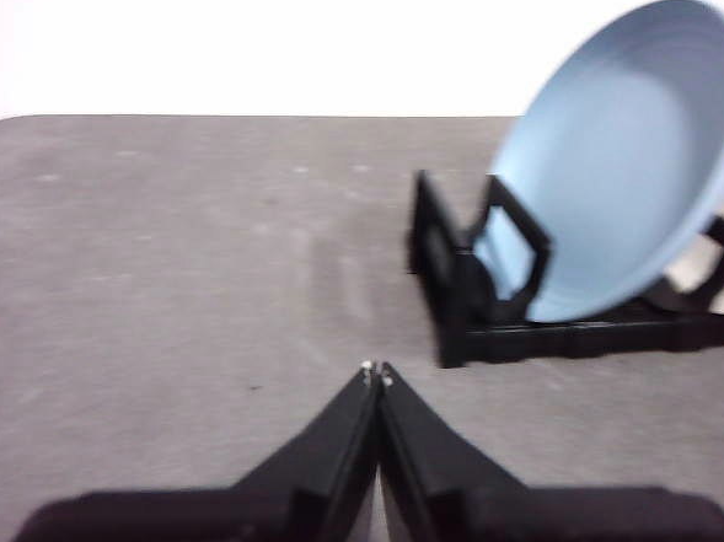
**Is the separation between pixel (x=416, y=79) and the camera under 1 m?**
yep

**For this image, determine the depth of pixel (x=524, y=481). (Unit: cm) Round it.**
26

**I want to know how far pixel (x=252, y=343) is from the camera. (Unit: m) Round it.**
0.34

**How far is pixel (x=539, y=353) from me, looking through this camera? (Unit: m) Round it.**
0.33

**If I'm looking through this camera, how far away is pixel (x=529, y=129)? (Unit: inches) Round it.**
16

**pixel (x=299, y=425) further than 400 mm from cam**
nope

